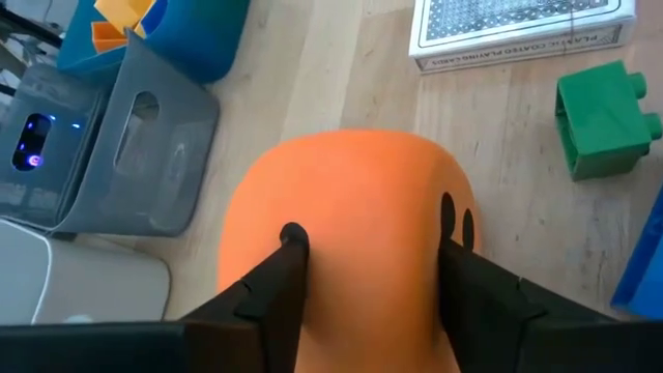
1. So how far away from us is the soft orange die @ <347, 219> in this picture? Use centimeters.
Roughly 8.9 centimeters from the viewpoint.
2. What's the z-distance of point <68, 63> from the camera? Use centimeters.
It's 31.7 centimeters away.
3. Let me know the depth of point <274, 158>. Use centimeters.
Roughly 10.7 centimeters from the viewpoint.
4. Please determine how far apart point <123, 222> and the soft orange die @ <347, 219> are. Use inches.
Estimated: 8.0 inches.
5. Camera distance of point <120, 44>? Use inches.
12.0 inches.
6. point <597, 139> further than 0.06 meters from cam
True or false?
True.
